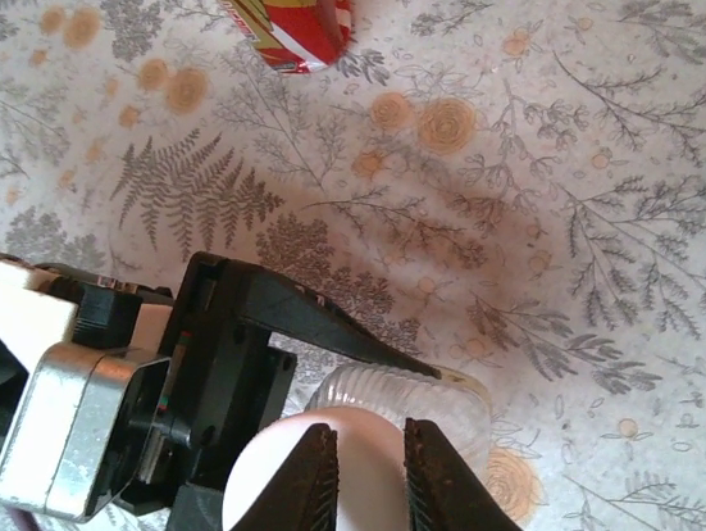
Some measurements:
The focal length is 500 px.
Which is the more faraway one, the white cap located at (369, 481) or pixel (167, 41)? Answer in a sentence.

Of the white cap located at (369, 481) and pixel (167, 41), the one with the larger depth is pixel (167, 41).

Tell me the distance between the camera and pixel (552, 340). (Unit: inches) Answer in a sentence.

The z-distance from the camera to pixel (552, 340) is 10.9 inches.

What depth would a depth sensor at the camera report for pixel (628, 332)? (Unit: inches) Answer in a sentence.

Measured from the camera, pixel (628, 332) is 10.4 inches away.

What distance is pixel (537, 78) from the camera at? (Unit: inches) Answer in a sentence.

The photo places pixel (537, 78) at a depth of 12.1 inches.

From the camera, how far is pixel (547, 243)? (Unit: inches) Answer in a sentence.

Seen from the camera, pixel (547, 243) lies at a depth of 11.3 inches.

